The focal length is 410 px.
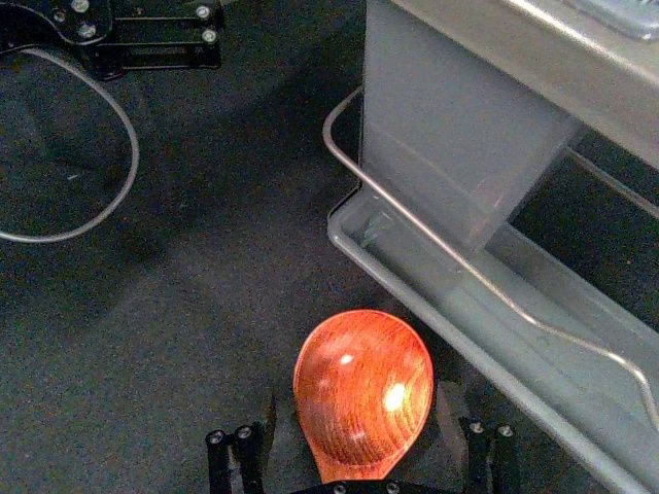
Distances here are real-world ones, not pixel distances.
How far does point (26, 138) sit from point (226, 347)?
7.72 inches

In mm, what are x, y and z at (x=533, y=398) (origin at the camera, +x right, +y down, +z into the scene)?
(89, 66, 175)

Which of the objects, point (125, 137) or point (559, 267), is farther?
point (125, 137)

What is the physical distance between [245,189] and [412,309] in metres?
0.119

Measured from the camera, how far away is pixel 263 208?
236 mm

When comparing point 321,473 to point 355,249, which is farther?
point 355,249

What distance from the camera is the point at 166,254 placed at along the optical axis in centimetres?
22.7

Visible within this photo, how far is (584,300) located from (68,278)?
27.2 cm

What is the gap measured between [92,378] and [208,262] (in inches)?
3.21

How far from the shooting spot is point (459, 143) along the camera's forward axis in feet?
0.407

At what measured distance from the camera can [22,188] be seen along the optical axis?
247 mm

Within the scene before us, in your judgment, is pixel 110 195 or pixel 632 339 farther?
pixel 110 195

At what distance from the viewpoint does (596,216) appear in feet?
0.730

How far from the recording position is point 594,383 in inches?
7.16

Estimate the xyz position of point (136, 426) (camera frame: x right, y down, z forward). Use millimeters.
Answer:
(-94, 87, 195)

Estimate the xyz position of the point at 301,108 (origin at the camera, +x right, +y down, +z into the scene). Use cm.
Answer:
(-1.8, -9.0, 26.0)

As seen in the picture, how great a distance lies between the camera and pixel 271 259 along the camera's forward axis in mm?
224

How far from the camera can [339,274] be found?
0.718 feet

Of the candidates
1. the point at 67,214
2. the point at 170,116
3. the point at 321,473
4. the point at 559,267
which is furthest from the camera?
the point at 170,116

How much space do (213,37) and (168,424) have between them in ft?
0.576

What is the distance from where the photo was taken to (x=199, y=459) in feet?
0.623

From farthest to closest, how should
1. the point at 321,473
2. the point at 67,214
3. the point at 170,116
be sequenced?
the point at 170,116
the point at 67,214
the point at 321,473

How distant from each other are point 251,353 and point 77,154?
171 mm
